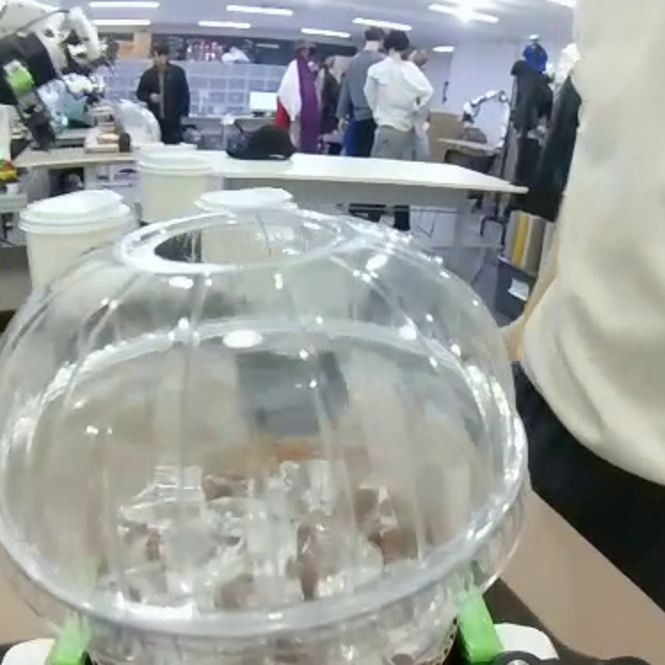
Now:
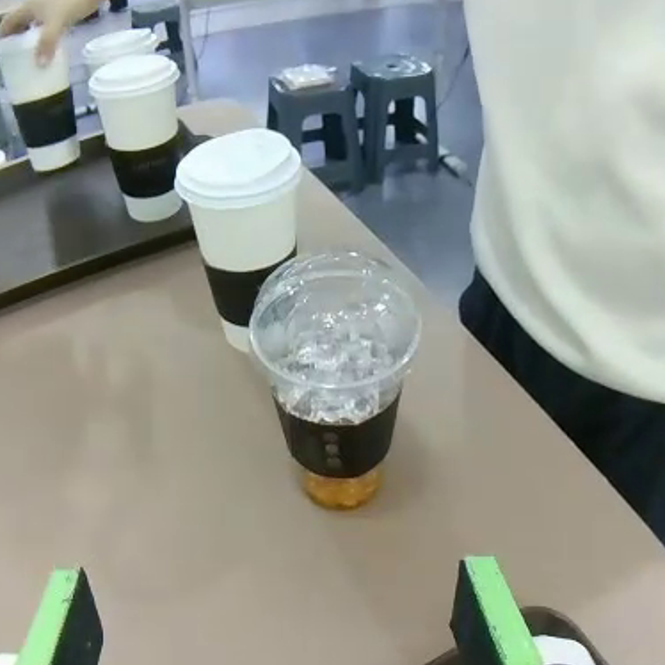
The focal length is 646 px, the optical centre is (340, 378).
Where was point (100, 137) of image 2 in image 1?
hidden
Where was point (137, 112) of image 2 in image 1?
[170, 192]
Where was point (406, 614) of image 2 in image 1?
hidden
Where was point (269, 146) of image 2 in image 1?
[270, 196]
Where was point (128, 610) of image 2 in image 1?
hidden
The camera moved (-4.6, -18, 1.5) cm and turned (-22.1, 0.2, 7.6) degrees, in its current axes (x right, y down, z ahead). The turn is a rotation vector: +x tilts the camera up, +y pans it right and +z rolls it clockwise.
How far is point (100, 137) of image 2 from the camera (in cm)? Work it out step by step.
Match in image 1: hidden, so can't triangulate
Estimated depth ≈ 76.7 cm
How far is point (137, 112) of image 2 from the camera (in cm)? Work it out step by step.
Match in image 1: (170, 192)
Lens distortion: too large to triangulate
Estimated depth ≈ 55.7 cm
